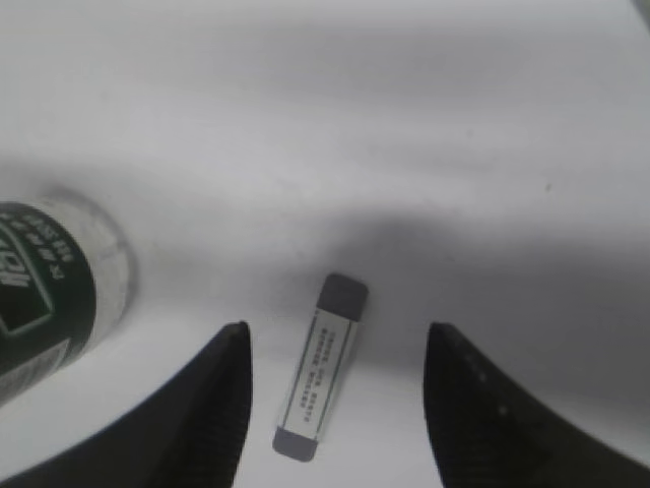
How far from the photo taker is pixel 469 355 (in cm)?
10.0

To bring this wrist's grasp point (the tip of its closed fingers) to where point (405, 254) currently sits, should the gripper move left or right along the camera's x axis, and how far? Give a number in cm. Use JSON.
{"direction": "right", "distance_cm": 2.4}

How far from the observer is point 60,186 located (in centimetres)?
17.8

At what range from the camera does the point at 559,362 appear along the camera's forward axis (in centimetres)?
16.4

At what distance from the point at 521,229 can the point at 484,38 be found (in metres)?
0.060

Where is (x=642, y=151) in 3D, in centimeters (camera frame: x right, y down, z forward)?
(9.6, -2.2, 15.2)

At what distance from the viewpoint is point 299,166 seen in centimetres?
16.6

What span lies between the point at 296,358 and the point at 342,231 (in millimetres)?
48

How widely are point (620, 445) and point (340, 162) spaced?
131 mm

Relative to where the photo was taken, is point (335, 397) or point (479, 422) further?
point (335, 397)

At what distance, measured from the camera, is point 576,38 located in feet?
0.492

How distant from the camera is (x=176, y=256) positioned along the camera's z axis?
0.578ft

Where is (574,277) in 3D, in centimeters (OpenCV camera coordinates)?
(7.9, 1.6, 16.0)

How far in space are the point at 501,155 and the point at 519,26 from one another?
0.125 feet

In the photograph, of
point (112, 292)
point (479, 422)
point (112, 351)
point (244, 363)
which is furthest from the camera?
point (112, 351)

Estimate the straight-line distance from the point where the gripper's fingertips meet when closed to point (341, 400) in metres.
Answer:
0.062

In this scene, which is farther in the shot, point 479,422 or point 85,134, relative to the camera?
point 85,134

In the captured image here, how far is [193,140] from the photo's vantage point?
0.169 meters

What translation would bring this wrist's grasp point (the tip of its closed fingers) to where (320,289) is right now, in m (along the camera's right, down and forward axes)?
(-0.004, -0.013, 0.051)

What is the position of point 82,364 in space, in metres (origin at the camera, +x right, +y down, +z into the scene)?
(-0.090, 0.052, 0.187)

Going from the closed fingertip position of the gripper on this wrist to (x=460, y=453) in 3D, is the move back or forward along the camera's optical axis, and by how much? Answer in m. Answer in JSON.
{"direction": "back", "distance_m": 0.027}

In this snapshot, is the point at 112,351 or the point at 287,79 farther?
the point at 112,351

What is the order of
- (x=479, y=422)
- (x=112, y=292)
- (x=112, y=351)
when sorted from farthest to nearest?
(x=112, y=351) > (x=112, y=292) > (x=479, y=422)

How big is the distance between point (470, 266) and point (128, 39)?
5.34 inches

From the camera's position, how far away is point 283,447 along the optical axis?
176 millimetres

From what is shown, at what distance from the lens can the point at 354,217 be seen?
166 mm
